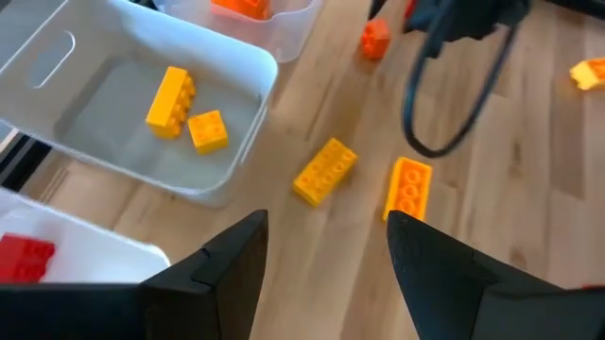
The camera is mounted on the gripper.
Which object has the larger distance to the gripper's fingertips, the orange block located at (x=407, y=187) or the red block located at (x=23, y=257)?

The red block

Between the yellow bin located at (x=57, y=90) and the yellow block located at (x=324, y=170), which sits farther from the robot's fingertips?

The yellow bin

